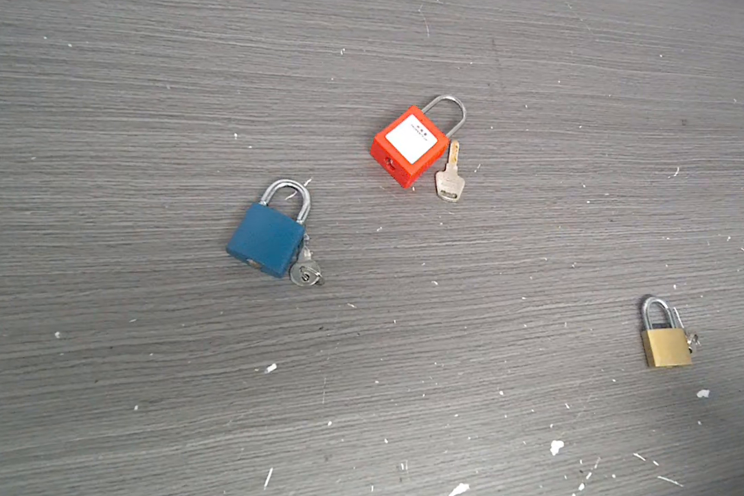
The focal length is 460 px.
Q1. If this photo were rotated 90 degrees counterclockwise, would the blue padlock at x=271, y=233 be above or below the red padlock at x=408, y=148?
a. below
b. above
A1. a

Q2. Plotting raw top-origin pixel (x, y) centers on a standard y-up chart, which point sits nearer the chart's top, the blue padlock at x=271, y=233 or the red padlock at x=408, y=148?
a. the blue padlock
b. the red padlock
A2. a

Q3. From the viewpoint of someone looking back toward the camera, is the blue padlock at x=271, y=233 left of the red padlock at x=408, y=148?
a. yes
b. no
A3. b

